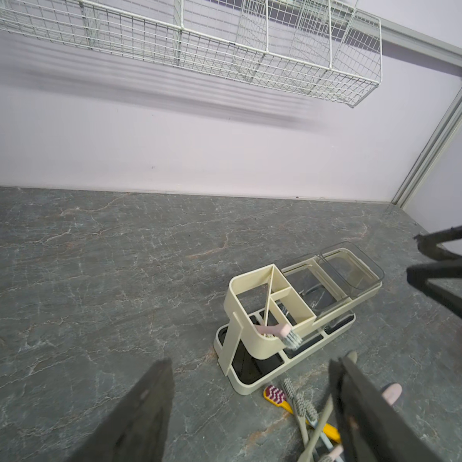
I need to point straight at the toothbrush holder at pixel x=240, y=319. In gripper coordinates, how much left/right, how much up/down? left: 7 millimetres and down: 116 millimetres
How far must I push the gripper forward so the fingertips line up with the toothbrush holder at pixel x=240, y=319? 140 millimetres
